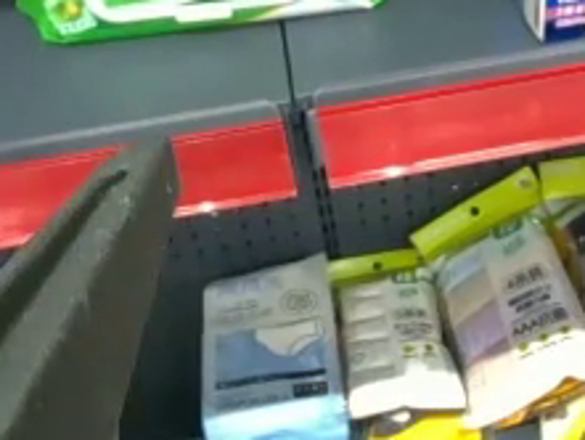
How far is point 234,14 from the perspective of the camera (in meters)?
0.474

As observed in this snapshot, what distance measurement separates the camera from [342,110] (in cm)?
42.0

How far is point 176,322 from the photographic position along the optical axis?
2.837 ft

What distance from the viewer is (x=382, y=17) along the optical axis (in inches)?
18.43

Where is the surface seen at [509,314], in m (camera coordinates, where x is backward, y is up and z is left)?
(-0.728, -0.081, -0.183)

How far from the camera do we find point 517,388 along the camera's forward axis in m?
0.698

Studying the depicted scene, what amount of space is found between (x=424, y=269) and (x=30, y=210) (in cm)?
46.9

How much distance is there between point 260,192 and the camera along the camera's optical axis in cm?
43.5

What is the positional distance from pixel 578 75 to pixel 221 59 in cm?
18.3

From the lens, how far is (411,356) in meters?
0.752

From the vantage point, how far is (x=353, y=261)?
0.857 m

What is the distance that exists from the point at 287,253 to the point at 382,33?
0.426 m

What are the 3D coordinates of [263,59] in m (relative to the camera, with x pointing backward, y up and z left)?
(-0.458, 0.082, 0.015)

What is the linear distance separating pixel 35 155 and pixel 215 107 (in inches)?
3.41

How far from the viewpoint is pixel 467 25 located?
0.447 metres

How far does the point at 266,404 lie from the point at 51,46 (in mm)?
368

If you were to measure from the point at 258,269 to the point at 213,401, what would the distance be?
0.503ft

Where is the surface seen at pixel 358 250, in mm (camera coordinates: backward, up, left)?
(-866, -31, -65)
